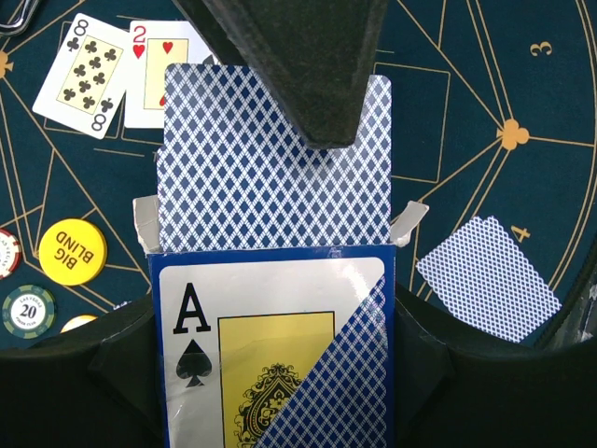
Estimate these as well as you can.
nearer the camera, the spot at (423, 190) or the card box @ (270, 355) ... the card box @ (270, 355)
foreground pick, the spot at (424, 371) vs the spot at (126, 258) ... the spot at (424, 371)
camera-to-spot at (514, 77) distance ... 11.2 inches
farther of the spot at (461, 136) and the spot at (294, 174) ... the spot at (461, 136)
